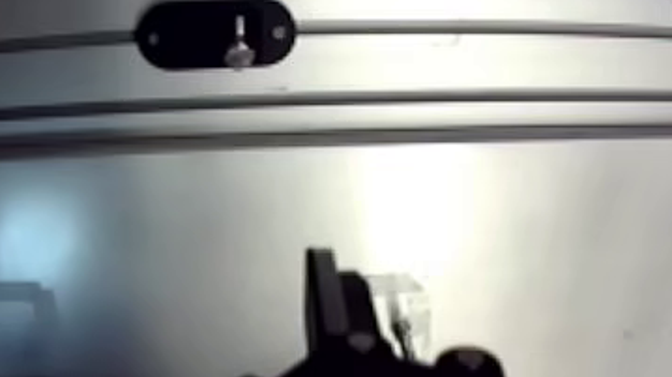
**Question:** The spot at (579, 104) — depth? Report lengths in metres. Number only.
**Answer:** 0.518

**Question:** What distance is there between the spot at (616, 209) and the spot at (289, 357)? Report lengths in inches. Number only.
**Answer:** 11.5

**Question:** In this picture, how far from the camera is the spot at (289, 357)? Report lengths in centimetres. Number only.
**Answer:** 57.7

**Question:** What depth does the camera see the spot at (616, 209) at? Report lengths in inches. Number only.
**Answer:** 21.5

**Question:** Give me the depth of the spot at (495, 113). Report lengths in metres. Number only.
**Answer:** 0.513

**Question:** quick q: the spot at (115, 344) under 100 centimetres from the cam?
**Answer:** yep

